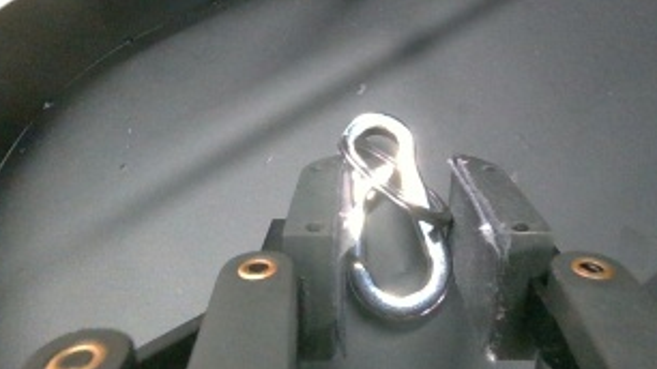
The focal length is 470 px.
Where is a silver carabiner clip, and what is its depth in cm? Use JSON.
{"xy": [368, 179], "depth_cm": 10.1}
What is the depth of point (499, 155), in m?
0.130
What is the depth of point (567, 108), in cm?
13.8
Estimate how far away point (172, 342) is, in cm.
6.5
